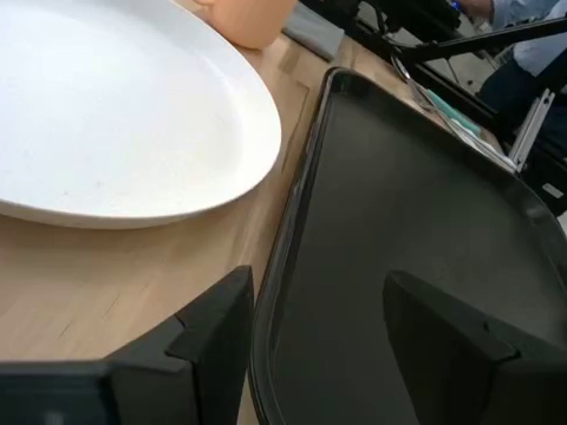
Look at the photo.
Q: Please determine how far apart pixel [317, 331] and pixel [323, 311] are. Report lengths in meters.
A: 0.013 m
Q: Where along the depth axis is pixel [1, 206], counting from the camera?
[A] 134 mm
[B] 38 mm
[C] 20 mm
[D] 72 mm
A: [A]
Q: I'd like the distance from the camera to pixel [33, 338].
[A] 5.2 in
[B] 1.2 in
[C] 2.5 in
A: [A]
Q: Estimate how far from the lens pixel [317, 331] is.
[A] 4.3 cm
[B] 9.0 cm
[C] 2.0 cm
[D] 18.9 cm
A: [D]
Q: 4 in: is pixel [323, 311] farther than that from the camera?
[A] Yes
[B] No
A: [A]
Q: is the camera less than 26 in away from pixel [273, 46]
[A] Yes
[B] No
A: [A]
